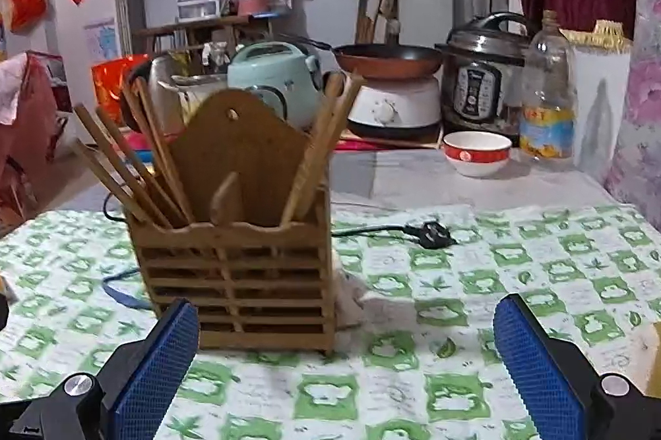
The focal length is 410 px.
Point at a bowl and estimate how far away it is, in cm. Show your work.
Location: (476, 154)
Opposite edges: (444, 154), (509, 154)
Apparent size = 509 - 444 = 65 px
Actual size ≈ 11.1 cm
Distance = focal length * actual size / apparent size = 410 * 11.1 / 65 = 70.0 cm
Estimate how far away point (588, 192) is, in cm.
57.8
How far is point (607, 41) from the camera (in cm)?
64.2
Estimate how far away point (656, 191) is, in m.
0.51
